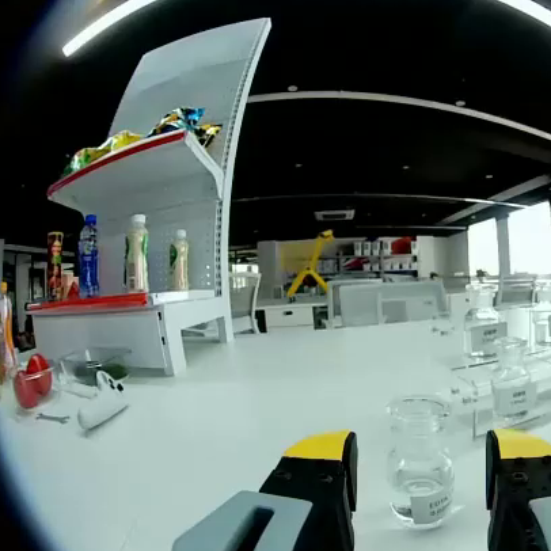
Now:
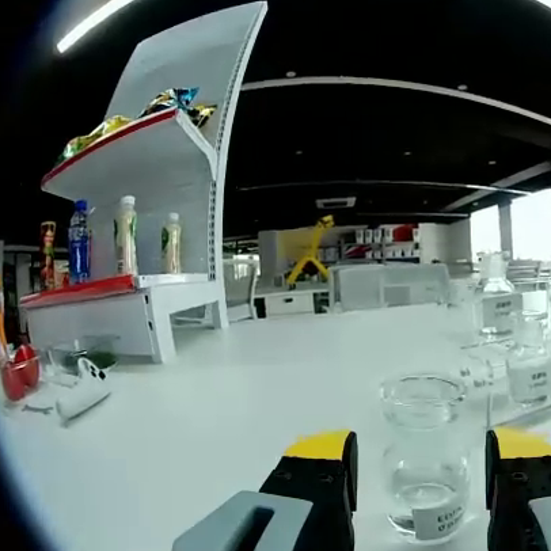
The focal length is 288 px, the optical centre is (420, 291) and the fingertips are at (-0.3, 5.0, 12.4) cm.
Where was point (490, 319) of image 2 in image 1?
[478, 345]
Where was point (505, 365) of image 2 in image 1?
[490, 384]
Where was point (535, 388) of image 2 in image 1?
[516, 405]
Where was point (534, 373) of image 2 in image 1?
[515, 392]
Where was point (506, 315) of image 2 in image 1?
[492, 342]
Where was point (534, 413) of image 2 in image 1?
[517, 424]
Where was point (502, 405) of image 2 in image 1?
[487, 418]
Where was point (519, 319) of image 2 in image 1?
[502, 346]
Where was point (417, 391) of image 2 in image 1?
[413, 409]
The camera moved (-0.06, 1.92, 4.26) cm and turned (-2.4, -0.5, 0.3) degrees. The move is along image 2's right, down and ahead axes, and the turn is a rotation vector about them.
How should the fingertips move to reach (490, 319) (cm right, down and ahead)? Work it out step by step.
In image 1: (478, 345)
Lens distortion: too large to triangulate
Depth ~ 27.7 cm
Right of the camera ~ 6.9 cm
Down from the camera ~ 2.7 cm
From the fingertips = (right, down, depth) - fingertips = (6.9, 2.7, 27.7) - (-0.3, 5.0, 12.4) = (7.2, -2.3, 15.3) cm
Between the fingers? no
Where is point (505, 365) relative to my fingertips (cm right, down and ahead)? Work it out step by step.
In image 1: (490, 384)
Lens distortion: small
Without the rotation = (490, 384) rotated by (2.4, 0.5, -0.3) degrees = (492, 371)
Shift in x = 492 - 505 = -13 px
Pixels from centre = 492 - 420 = 72 px
Depth = (focal length * move right - pixels from centre * move ahead) / shift = (288 * (-0.06) - 72 * 4.26) / (-13) = (-17.28 - 306.72) / (-13) = -324 / (-13) = 24.9 cm
Right of the camera ~ 7.8 cm
Down from the camera ~ 6.8 cm
From the fingertips = (right, down, depth) - fingertips = (7.8, 6.8, 24.9) - (-0.3, 5.0, 12.4) = (8.1, 1.8, 12.5) cm
Between the fingers? no
